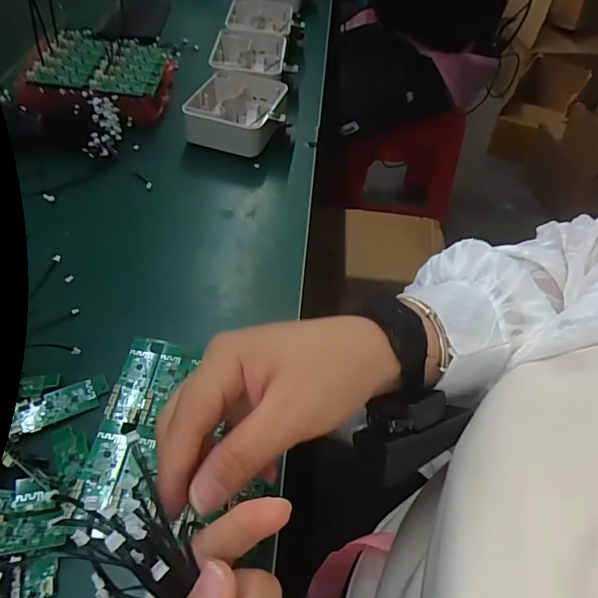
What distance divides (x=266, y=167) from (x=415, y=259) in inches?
23.68

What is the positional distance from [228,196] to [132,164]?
4.72 inches

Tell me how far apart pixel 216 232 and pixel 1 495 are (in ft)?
0.949

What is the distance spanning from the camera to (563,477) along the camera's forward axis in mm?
192

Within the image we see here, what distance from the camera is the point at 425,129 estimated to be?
1.160m

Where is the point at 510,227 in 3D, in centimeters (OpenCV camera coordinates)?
(76.6, -25.8, 168.4)

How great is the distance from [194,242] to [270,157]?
18.0 cm

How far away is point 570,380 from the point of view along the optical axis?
213 millimetres

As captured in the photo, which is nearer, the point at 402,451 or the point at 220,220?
the point at 402,451

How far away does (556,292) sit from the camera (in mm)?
318

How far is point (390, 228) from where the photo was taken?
106.6cm

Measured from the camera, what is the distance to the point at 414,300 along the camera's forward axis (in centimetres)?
28.6

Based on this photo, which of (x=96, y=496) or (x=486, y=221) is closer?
(x=96, y=496)

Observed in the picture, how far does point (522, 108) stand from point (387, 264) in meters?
1.163

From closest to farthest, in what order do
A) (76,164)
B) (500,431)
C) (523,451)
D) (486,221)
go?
1. (523,451)
2. (500,431)
3. (76,164)
4. (486,221)

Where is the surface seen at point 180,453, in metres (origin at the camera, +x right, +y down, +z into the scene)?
(-0.055, 0.071, 0.214)

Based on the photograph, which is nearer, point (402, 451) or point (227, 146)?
point (402, 451)

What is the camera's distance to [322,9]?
0.905 metres

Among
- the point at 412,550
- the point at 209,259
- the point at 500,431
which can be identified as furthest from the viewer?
the point at 209,259

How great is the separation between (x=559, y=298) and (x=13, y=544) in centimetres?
37.6

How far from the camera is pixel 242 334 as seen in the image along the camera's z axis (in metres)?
0.242

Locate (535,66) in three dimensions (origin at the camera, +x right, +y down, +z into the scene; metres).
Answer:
(0.943, -0.926, 1.858)

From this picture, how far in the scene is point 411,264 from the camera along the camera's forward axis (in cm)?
108.3
